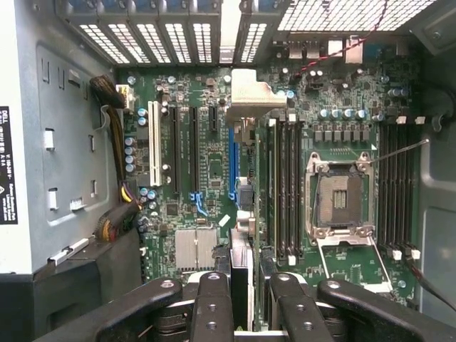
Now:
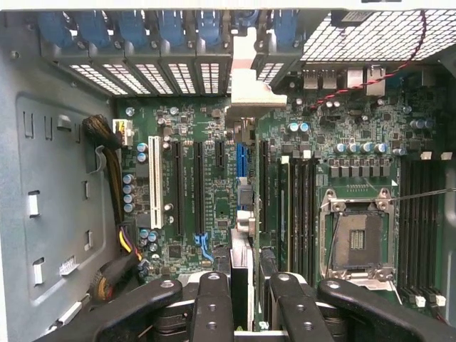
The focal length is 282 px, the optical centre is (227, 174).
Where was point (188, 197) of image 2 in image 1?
[184, 158]
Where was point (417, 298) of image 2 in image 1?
[394, 252]
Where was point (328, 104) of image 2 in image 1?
[312, 73]
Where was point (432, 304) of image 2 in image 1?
[407, 257]
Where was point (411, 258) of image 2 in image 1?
[389, 216]
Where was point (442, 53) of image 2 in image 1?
[411, 23]
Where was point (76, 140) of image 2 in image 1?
[84, 96]
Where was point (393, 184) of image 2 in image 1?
[373, 148]
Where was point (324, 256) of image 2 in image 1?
[309, 214]
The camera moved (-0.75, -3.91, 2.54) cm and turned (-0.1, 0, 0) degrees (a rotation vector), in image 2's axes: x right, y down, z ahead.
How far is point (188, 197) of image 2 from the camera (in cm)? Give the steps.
Same point in image 1: (184, 158)
Lens distortion: small
Corrected for the turn = (184, 158) rotated by (0.1, 0, 0) degrees = (184, 158)
Disparity in y = 158 − 197 = -39 px
Pixels from centre = 158 − 174 = -16 px
Depth = (focal length × move down − pixels from centre × move ahead) ÷ disparity = (282 × (-3.91) − (-16) × 2.54) ÷ (-39) = (-1102.62 − (-40.64)) ÷ (-39) = -1061.98 ÷ (-39) = 27.2 cm
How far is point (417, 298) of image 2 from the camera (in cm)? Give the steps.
Same point in image 1: (394, 252)
Lens distortion: small
Corrected for the turn = (394, 252) rotated by (0.1, 0, 0) degrees = (394, 251)
Disparity in y = 251 − 298 = -47 px
Pixels from centre = 251 − 174 = 77 px
Depth = (focal length × move down − pixels from centre × move ahead) ÷ disparity = (282 × (-3.91) − 77 × 2.54) ÷ (-47) = (-1102.62 − 195.58) ÷ (-47) = -1298.2 ÷ (-47) = 27.6 cm
